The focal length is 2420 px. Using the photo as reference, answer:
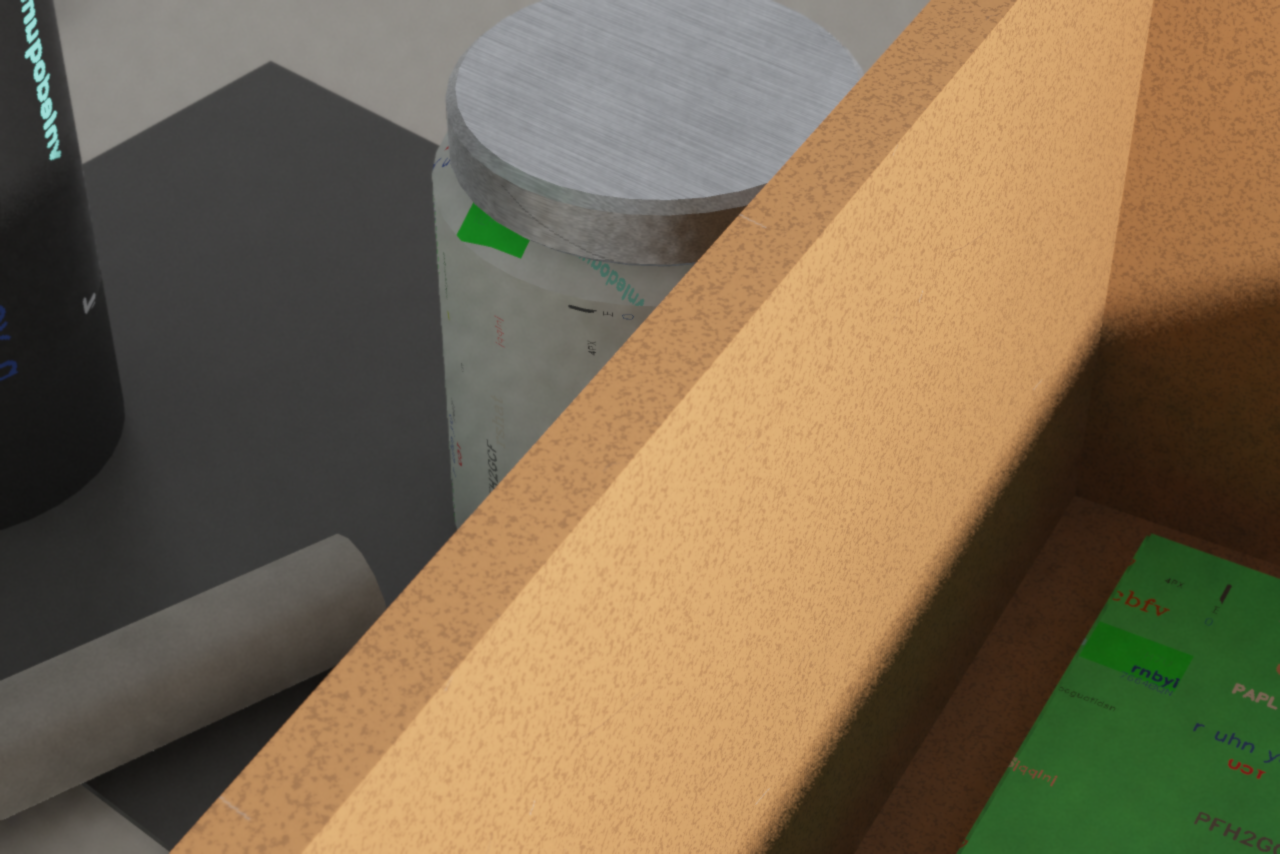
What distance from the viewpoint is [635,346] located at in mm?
314

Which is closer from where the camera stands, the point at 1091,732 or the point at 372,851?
the point at 372,851

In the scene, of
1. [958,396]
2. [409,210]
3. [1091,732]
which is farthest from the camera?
[409,210]

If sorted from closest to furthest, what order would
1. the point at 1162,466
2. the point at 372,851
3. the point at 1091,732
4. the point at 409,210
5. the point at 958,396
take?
the point at 372,851 < the point at 958,396 < the point at 1091,732 < the point at 1162,466 < the point at 409,210

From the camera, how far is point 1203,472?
52.0 centimetres

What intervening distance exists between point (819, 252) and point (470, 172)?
0.448ft

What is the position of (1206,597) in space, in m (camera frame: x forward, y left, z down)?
(0.499, -0.117, 0.035)

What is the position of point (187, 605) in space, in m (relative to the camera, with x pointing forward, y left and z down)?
(0.484, 0.090, 0.036)

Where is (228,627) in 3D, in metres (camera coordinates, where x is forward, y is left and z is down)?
(0.479, 0.081, 0.040)

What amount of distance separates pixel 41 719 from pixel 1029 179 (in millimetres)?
211

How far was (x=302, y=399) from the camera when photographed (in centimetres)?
57.1

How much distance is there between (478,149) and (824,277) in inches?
5.08

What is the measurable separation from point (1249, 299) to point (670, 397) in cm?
21.9

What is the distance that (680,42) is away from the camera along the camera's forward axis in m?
0.48

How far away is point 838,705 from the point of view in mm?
419

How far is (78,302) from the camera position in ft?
1.72

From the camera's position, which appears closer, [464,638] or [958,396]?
[464,638]

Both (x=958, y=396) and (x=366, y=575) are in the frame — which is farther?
(x=366, y=575)

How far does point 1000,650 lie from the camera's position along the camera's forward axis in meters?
0.51

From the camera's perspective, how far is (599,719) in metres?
0.32

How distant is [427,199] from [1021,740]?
0.765ft

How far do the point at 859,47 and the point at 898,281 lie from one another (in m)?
0.34

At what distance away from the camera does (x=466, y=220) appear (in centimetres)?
46.3
